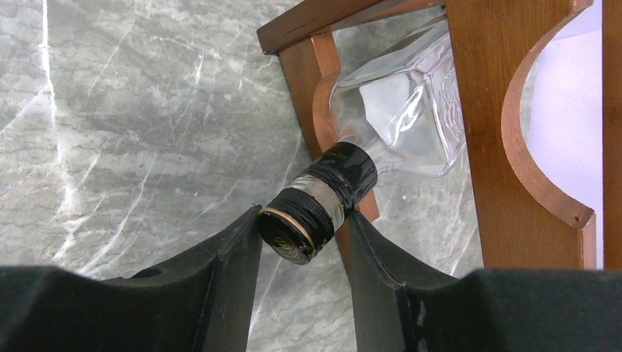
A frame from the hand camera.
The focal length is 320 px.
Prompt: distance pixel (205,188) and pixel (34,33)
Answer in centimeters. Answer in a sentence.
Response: As the crow flies, pixel (205,188) to pixel (34,33) is 10.0 centimeters.

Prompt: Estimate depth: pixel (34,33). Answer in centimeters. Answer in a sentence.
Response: The distance from the camera to pixel (34,33) is 13.2 centimeters.

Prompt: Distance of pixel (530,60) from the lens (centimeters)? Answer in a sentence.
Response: Pixel (530,60) has a depth from the camera of 10.5 centimeters.

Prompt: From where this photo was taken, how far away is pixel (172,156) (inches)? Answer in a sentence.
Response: Seen from the camera, pixel (172,156) lies at a depth of 6.7 inches.

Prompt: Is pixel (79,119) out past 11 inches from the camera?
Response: No.

